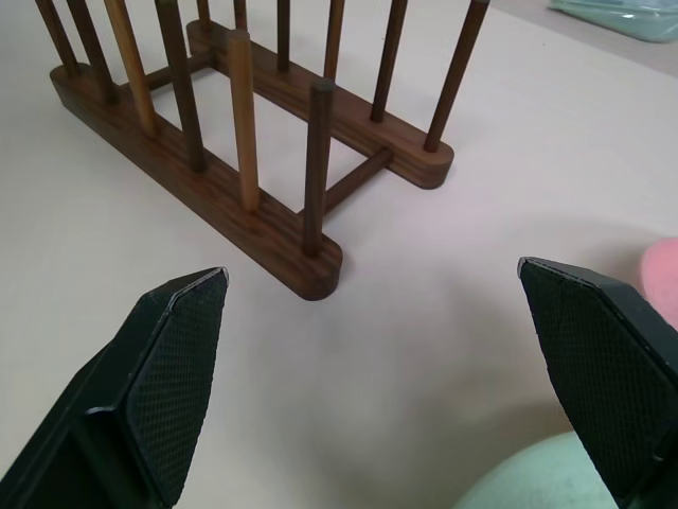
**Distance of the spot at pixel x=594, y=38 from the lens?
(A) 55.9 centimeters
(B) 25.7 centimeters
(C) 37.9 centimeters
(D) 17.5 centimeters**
(C)

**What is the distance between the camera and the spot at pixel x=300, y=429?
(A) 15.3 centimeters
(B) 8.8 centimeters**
(A)

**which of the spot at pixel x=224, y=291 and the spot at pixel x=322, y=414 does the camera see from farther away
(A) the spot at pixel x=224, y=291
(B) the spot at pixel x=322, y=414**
(B)

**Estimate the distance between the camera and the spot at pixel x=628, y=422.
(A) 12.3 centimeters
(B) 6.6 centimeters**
(B)

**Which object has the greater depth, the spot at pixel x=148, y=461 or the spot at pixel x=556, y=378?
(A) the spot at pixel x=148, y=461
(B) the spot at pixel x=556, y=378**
(B)

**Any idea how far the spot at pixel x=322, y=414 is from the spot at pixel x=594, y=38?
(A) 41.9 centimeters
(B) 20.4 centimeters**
(A)

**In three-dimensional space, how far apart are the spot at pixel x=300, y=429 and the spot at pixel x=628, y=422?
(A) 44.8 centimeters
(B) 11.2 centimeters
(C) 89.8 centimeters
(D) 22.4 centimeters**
(B)

